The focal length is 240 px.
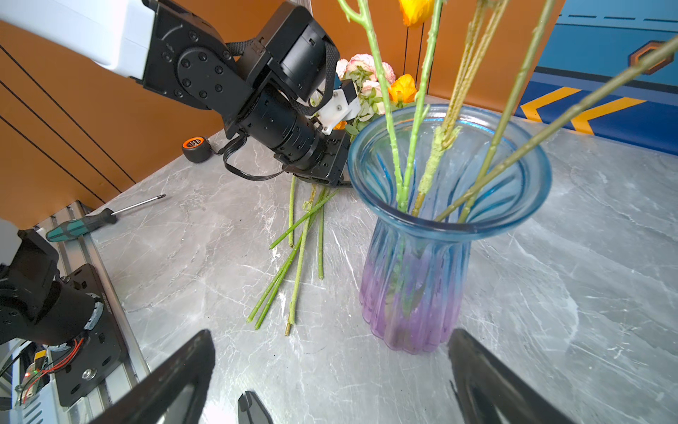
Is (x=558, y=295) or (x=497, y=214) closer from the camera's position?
(x=497, y=214)

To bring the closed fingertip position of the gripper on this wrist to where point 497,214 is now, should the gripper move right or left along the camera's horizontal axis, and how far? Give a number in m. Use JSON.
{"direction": "right", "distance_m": 0.081}

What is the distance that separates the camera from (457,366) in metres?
0.088

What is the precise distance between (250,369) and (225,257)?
16.0 centimetres

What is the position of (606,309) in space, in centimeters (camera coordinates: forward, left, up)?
(26.4, -30.7, -10.9)

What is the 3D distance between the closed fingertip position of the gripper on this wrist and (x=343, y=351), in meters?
0.210

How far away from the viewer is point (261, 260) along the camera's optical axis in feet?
1.193

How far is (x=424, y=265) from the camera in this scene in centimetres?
15.5

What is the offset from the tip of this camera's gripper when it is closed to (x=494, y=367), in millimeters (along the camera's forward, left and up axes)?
(-25, -49, 6)

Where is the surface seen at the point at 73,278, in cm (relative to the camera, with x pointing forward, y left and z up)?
(38.2, 41.4, -11.2)

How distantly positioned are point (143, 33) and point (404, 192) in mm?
209

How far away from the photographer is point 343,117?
0.342 meters

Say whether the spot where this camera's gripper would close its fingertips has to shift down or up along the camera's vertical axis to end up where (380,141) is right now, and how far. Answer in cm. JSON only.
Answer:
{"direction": "up", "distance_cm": 9.0}

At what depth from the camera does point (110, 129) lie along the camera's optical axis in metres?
0.517

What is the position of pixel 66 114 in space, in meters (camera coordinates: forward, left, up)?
(0.460, 0.512, 0.164)

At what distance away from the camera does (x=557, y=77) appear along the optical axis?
0.446 metres

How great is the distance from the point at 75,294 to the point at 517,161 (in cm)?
49.4

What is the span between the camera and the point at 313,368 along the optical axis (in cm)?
26.8

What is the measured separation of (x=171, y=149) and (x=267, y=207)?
38.3 cm

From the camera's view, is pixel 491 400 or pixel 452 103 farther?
pixel 452 103

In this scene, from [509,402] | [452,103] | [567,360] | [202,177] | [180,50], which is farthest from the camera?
[202,177]

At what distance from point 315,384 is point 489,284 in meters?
0.237

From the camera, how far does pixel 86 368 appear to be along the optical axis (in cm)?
29.2

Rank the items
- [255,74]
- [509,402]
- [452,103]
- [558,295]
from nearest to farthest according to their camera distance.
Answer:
[509,402] < [452,103] < [255,74] < [558,295]

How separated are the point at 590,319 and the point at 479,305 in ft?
0.360

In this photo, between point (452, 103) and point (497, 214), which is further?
point (452, 103)

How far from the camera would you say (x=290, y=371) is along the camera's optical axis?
0.883 ft
